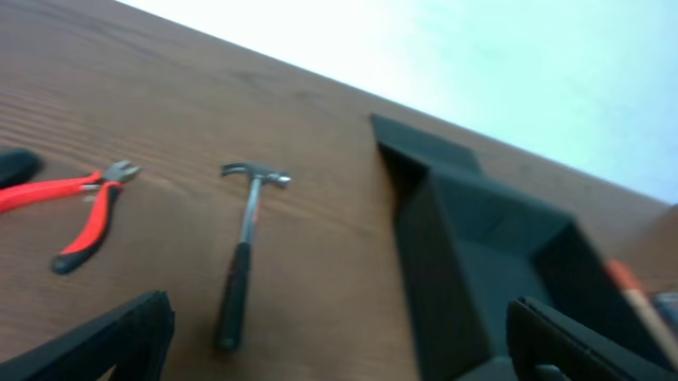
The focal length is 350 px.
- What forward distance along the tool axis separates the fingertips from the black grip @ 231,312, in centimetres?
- It's 10.2cm.
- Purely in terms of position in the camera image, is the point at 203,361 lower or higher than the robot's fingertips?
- The point at 203,361 is lower in the camera image.
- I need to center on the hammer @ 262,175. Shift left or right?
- Should be left.
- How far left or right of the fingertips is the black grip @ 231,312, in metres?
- Roughly 0.074m left for the black grip @ 231,312.
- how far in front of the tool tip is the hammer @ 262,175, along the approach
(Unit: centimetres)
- Something like 24.4cm.
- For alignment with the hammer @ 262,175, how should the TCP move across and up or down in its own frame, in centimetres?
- It's 7.9cm left and 6.4cm down.
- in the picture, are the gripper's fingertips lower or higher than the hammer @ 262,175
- In the picture, the gripper's fingertips appear lower than the hammer @ 262,175.
